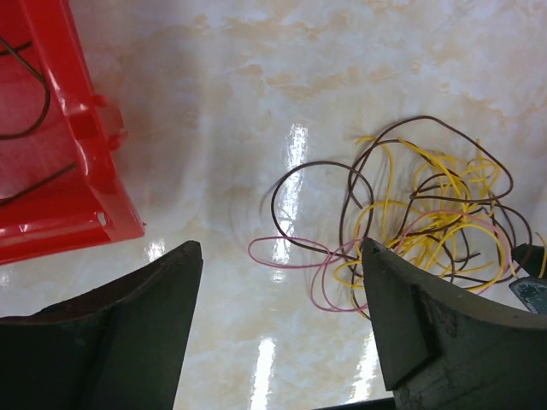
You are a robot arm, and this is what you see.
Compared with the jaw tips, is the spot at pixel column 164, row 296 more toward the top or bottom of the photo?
The spot at pixel column 164, row 296 is nearer the bottom of the photo than the jaw tips.
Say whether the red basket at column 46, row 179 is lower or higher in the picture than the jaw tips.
In the picture, the red basket at column 46, row 179 appears higher than the jaw tips.
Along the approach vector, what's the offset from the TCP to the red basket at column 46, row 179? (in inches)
Roughly 1.4 in.
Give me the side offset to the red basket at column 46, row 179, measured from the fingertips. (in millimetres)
That's 120 mm left.
